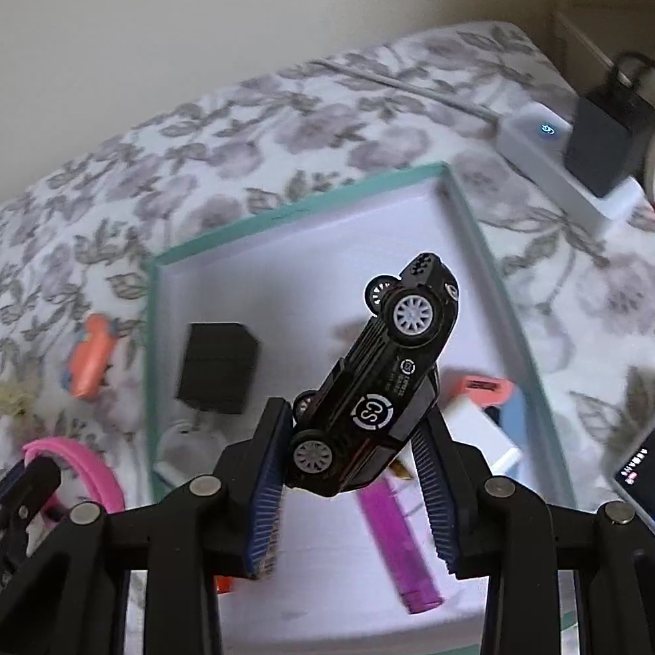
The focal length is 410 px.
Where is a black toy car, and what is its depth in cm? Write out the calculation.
Pixel: (352, 425)
Endpoints: (343, 357), (427, 410)
Span in pixels = sqrt((427 - 343)**2 + (410 - 357)**2) = 99 px
Real span ~ 2.6 cm
Depth = focal length * real span / span in pixels = 410 * 2.6 / 99 = 10.8 cm
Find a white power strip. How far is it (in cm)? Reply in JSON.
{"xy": [533, 137], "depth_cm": 26.2}
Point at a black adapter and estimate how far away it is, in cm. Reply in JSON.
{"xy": [615, 121], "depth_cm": 17.6}
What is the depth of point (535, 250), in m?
0.256
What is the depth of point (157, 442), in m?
0.234
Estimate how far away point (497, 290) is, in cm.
23.4
